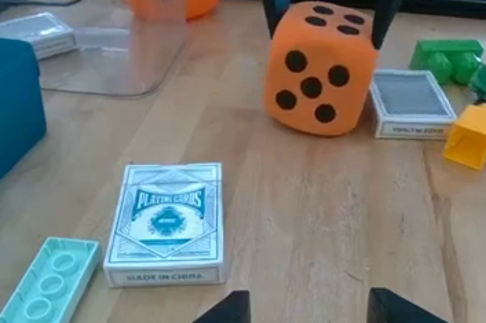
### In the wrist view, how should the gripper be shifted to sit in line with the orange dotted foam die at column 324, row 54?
1.2 in to the right, 2.5 in up

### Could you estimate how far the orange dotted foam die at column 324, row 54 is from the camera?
about 12.6 in

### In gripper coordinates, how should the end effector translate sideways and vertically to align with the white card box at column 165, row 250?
2.6 in to the left, 1.7 in down

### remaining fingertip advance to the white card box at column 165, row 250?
about 5.3 in

